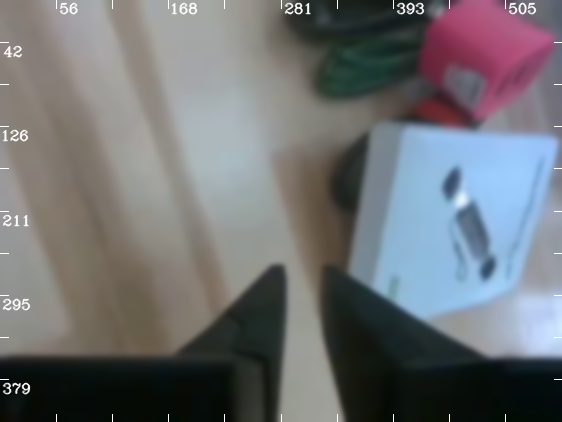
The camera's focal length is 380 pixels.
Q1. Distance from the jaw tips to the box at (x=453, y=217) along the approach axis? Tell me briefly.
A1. 0.050 metres from the fingertips.

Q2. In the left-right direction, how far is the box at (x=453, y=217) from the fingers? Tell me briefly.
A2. About 0.066 metres right.

